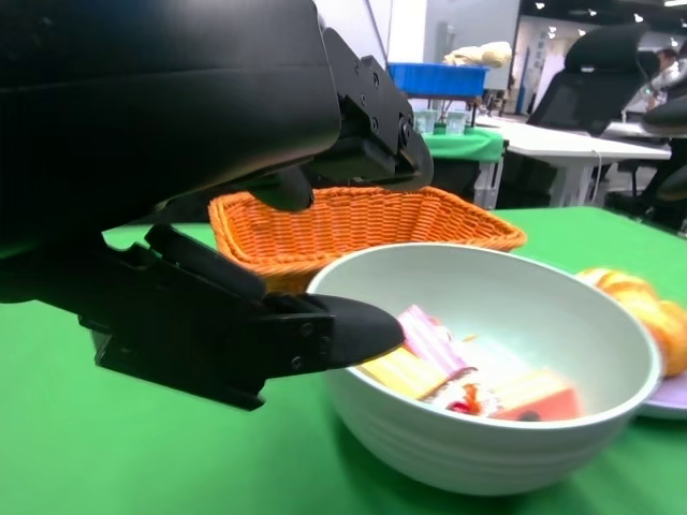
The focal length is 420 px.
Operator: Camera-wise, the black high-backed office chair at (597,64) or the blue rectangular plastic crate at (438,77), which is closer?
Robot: The blue rectangular plastic crate.
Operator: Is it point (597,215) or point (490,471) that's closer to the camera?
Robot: Point (490,471).
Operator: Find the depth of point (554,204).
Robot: 1.37 metres.
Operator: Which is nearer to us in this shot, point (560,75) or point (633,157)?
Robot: Point (633,157).
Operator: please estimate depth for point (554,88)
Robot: 1.99 metres.
